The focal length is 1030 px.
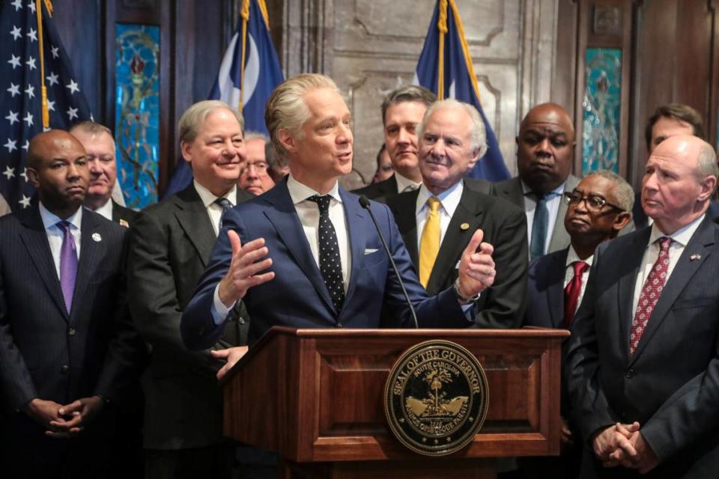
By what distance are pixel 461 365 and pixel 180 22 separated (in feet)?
13.0

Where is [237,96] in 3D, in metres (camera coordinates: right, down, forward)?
(-0.64, -0.75, 5.41)

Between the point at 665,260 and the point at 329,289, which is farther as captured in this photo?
the point at 665,260

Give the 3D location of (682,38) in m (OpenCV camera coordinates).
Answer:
(1.99, -1.24, 6.36)

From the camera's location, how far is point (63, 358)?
12.3ft

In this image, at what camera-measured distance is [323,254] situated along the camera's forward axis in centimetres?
282

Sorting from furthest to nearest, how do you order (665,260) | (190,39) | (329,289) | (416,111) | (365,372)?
(190,39) → (416,111) → (665,260) → (329,289) → (365,372)

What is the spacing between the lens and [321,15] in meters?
5.67

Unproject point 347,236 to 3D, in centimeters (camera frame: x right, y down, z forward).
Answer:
(-3, -1, 289)

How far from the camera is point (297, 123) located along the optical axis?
9.48 feet

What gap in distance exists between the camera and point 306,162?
289 cm

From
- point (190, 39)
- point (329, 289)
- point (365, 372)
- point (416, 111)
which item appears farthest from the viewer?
point (190, 39)

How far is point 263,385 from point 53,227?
5.68ft

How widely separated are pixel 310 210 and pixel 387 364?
0.69m

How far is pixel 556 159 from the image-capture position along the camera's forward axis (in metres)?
4.43

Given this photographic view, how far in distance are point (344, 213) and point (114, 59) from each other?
3263mm

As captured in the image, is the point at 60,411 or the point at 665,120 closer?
the point at 60,411

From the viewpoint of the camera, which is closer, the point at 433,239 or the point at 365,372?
the point at 365,372

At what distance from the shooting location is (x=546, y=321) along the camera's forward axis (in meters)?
3.82

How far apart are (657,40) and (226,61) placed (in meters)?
2.70

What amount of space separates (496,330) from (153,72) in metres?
3.88

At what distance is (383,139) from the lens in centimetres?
584

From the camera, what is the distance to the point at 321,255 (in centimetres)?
282
